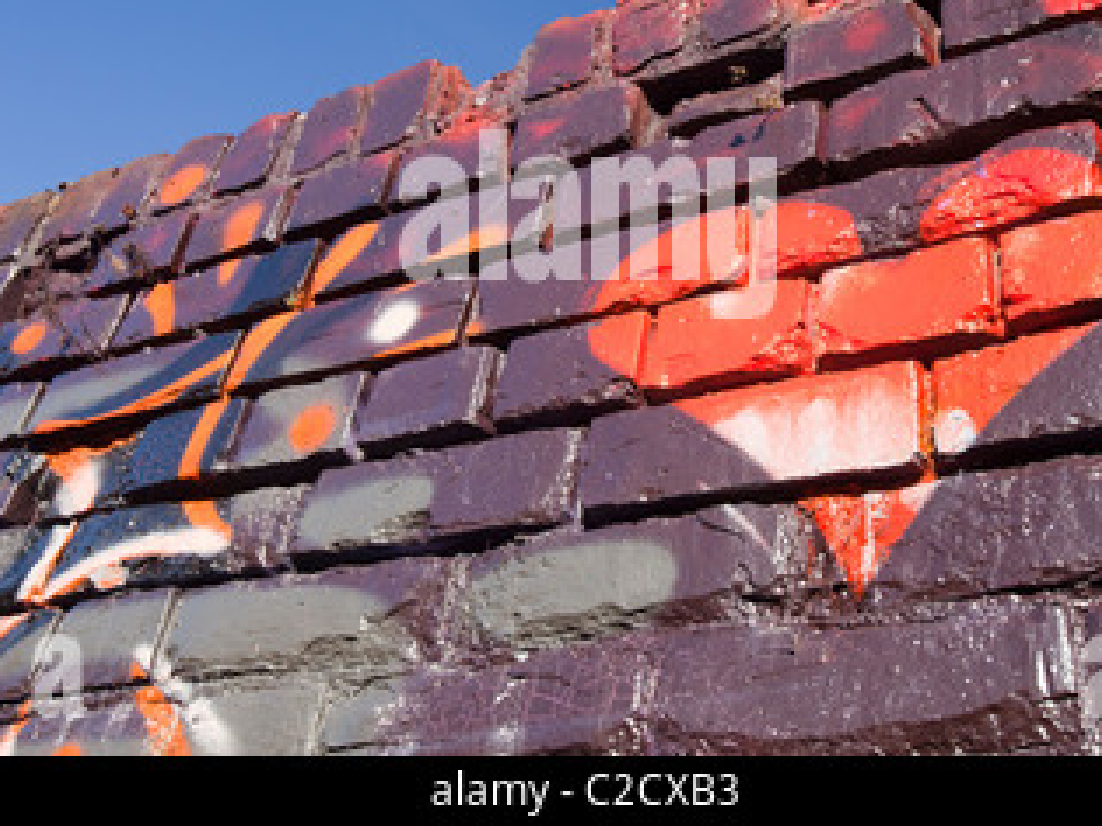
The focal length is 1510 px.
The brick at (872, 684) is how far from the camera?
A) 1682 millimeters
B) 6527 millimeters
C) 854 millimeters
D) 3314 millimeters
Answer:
C
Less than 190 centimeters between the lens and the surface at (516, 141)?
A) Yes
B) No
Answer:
A
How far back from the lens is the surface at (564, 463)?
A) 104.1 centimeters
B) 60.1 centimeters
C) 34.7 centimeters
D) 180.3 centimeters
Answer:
A
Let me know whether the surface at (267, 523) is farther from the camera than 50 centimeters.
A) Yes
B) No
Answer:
A
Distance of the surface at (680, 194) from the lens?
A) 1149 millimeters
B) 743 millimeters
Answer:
A
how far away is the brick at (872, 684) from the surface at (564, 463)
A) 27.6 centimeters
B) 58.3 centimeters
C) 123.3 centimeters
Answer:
A
